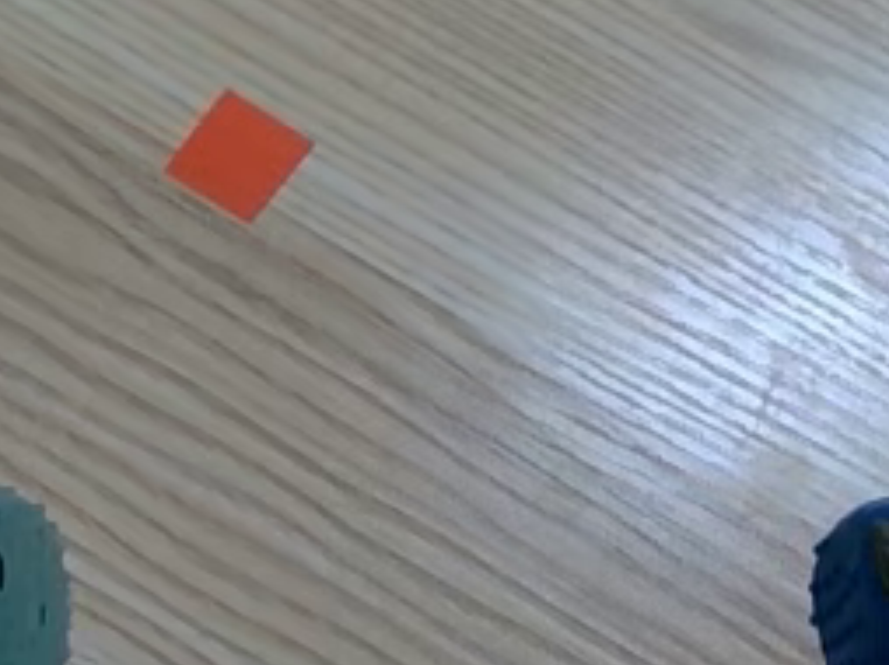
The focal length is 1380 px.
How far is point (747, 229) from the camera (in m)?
0.270
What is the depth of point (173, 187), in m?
0.253
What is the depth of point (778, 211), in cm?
27.2
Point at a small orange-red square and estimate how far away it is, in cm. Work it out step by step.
Pixel: (236, 152)
Endpoints: (190, 126), (283, 188)
Size in the image = sqrt((283 - 190)**2 + (188 - 126)**2) = 112 px
Actual size ~ 2.1 cm
Distance = focal length * actual size / size in the image = 1380 * 2.1 / 112 = 25.9 cm
